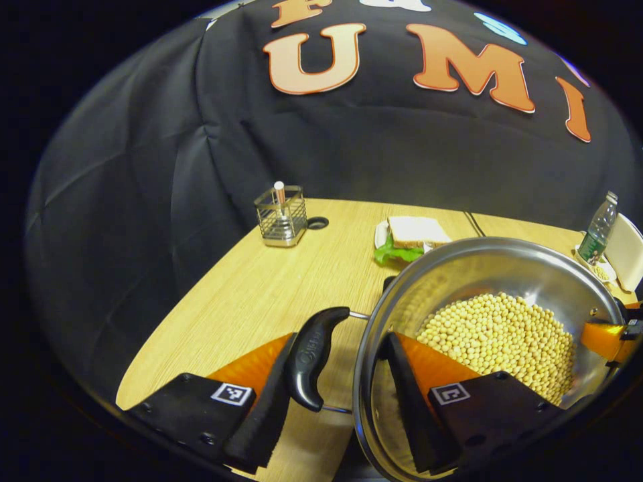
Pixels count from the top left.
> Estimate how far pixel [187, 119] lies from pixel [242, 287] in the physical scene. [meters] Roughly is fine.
About 0.66 meters
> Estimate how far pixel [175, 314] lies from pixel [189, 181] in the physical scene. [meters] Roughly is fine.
About 0.49 meters
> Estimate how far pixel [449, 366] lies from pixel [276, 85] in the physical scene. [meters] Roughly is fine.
About 0.70 meters
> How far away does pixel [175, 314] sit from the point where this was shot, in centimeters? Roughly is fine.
About 32 centimeters
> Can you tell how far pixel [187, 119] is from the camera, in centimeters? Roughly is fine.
About 50 centimeters
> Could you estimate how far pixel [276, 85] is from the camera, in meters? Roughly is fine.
About 0.44 meters
